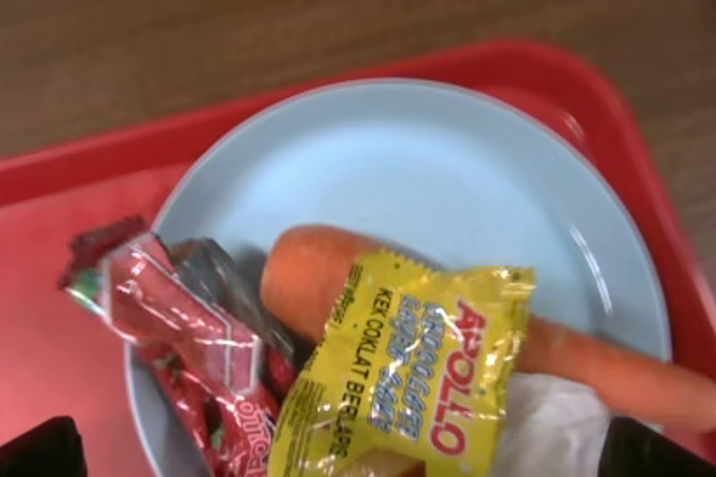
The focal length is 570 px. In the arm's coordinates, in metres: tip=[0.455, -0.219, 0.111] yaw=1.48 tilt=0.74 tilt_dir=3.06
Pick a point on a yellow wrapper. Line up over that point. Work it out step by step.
Yellow wrapper: pixel (393, 404)
Spot straight below the gripper: (342, 436)
Error right in the picture ≈ 0.012 m
Error up in the picture ≈ 0.008 m
Picture right, in the arm's axes = (cos(yaw), sin(yaw)) = (cos(1.48), sin(1.48)) = (0.091, 0.996)
Picture up, in the arm's axes = (-sin(yaw), cos(yaw)) = (-0.996, 0.091)
Move = error right * picture right + error up * picture up = 0.012 * (0.091, 0.996) + 0.008 * (-0.996, 0.091) = (-0.007, 0.013) m
Target = tip + move = (0.455, -0.219) + (-0.007, 0.013) = (0.448, -0.206) m
Distance to move = sqrt((-0.007)^2 + 0.013^2) = 0.015 m
Already lined up (within 0.02 m)? 0.015 < 0.02, so yes
